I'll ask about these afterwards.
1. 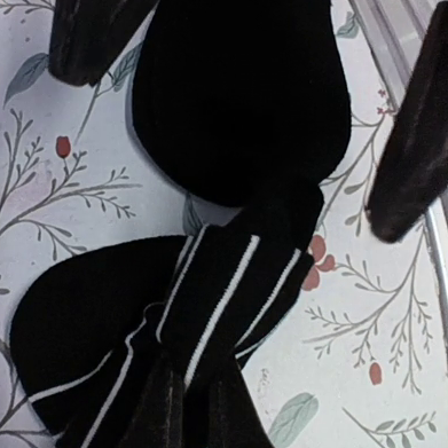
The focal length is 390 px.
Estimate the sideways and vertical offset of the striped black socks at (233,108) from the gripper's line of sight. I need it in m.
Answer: 0.013 m to the right and 0.049 m up
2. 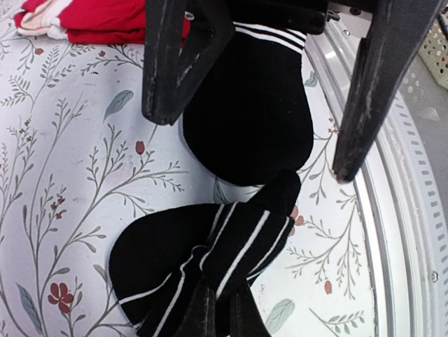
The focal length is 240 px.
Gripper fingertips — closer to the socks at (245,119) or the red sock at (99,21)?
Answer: the socks
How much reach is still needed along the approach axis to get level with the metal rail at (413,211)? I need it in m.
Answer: 0.061 m
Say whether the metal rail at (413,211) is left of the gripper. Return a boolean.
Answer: false
